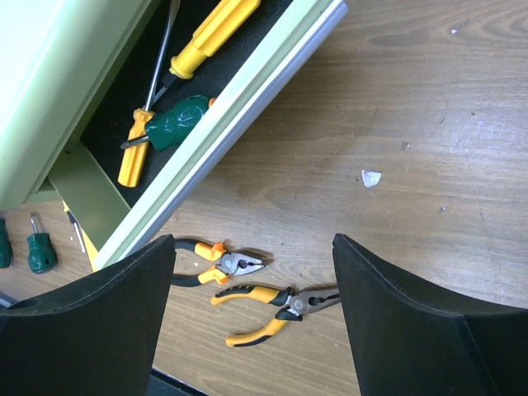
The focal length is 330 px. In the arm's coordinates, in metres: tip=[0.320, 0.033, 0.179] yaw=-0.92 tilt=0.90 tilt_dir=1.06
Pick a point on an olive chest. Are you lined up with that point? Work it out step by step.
Olive chest: pixel (49, 74)
Spot straight below the gripper: (340, 208)
Offset right in the picture ≈ -0.124 m
Offset up in the picture ≈ 0.091 m
Picture right, in the arm's axes = (cos(yaw), sin(yaw)) = (cos(-0.92), sin(-0.92)) = (0.606, -0.796)
Picture up, in the arm's axes = (-sin(yaw), cos(yaw)) = (0.796, 0.606)
Move = offset right × picture right + offset up × picture up = -0.124 × (0.606, -0.796) + 0.091 × (0.796, 0.606) = (-0.003, 0.154) m
Target = tip + move = (0.320, 0.033) + (-0.003, 0.154) = (0.317, 0.187) m
Distance to move = √((-0.003)² + 0.154²) = 0.154 m
Lined up (within 0.02 m)? 0.154 ≥ 0.02, so no
